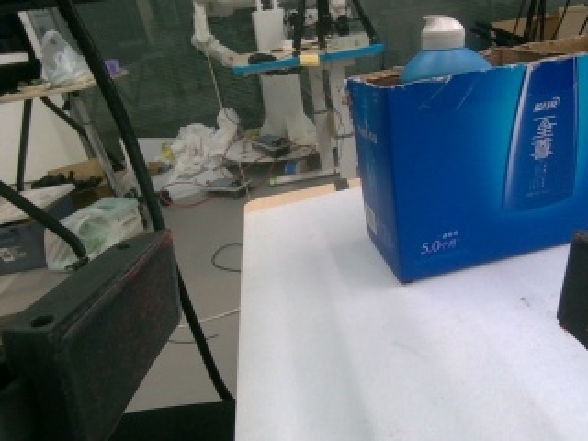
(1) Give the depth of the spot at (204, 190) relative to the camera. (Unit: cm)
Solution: 303.7 cm
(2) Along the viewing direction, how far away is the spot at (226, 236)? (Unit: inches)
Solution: 91.0 in
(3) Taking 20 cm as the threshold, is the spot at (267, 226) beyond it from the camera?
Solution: yes
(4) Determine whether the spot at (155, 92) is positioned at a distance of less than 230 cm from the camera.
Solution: no
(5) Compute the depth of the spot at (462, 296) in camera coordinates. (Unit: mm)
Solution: 327 mm
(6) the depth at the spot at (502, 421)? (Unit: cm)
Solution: 22.4 cm
